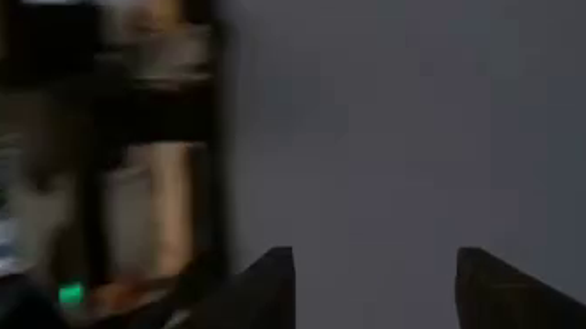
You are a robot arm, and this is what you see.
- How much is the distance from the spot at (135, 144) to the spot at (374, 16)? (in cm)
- 25.5 centimeters
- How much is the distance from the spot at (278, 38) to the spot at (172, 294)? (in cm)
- 26.6 centimeters
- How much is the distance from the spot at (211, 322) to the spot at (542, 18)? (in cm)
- 25.8 centimeters
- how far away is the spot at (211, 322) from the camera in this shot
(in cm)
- 7.3 centimeters
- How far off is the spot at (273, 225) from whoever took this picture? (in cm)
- 52.4 centimeters
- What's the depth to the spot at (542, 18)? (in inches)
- 10.8 inches
